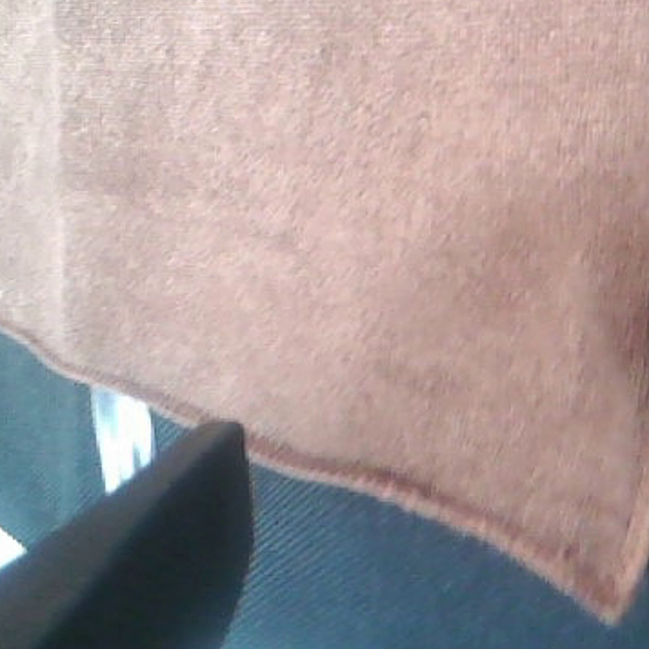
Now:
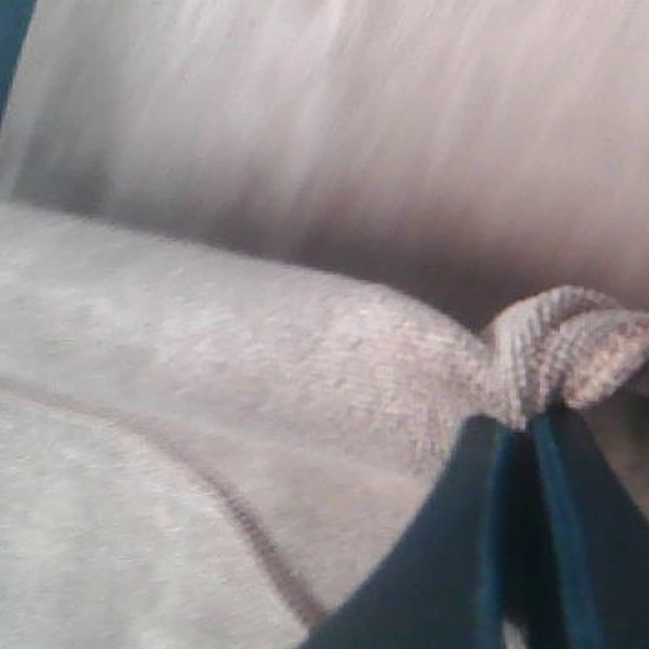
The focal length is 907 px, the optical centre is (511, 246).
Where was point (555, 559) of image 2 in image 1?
on the gripper
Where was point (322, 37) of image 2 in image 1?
out of view
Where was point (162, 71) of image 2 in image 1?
out of view
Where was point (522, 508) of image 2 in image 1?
on the gripper
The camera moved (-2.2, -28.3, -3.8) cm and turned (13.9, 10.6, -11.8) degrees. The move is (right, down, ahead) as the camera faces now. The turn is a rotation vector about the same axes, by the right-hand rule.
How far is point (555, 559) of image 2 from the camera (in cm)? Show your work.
Same point in image 1: it moves with the camera, so can't triangulate
Depth by eye ≈ 8.5 cm
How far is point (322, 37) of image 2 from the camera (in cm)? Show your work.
Same point in image 1: out of view, so can't triangulate
Depth by eye ≈ 29.0 cm
